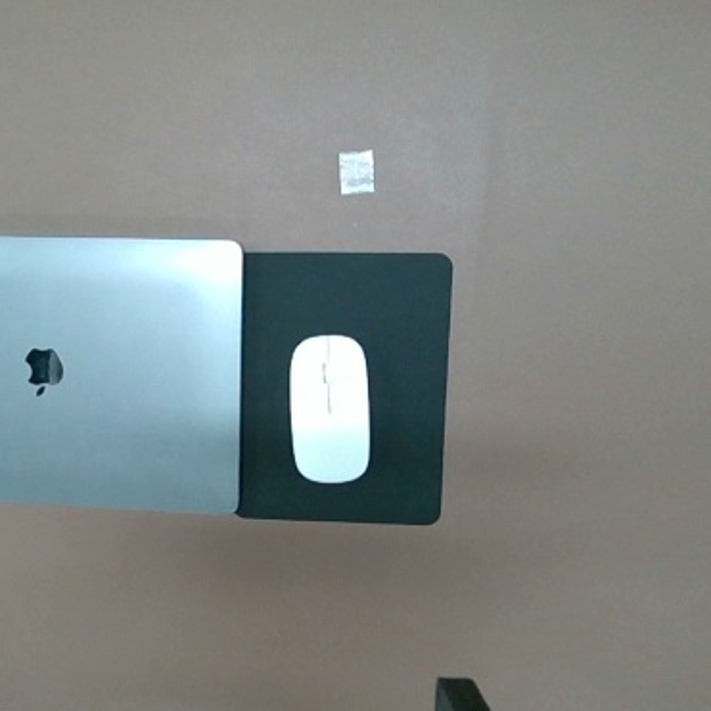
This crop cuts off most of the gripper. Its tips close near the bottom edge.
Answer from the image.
Fingertips to the white mouse at 328,378, what's the distance? [metres] Leave out the unit. -> 0.405
Relative to the gripper, how far over to the left or right is the small white scrap at 355,161? [metres] -> right: 0.075
The small white scrap at 355,161: how far in front of the fingers, along the direction the hand points? [metres] Leave out the unit. -> 0.386
Is moving up or moving down in the wrist cam view what aims the gripper at the small white scrap at 355,161? -> up
